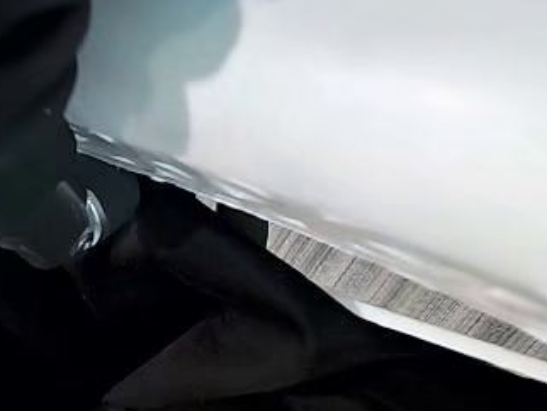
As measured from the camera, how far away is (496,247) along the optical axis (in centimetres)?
6.8

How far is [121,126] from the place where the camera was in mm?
84

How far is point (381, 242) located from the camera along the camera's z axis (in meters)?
0.08

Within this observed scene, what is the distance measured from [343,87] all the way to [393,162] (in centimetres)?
1.1

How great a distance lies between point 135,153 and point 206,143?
0.01 metres

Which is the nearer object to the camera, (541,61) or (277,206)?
(541,61)

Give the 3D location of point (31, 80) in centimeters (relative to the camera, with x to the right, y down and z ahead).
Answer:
(-3.2, -1.7, 6.8)

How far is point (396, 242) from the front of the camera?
0.08 meters

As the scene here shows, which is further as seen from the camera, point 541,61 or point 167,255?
point 167,255

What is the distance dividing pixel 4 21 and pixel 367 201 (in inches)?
1.95

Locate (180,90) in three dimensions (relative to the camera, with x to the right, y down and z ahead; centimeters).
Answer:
(-1.4, -1.7, 7.8)

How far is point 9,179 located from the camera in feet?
0.25

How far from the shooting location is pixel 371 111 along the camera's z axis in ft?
0.22

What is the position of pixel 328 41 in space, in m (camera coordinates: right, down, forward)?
(0.006, -0.020, 0.068)

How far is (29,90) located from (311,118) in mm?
38

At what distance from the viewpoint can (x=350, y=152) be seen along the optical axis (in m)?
0.07

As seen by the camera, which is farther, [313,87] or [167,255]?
[167,255]

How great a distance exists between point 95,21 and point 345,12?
3.7cm

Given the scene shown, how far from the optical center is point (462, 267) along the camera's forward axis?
7.3 cm

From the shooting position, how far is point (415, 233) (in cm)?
7.2
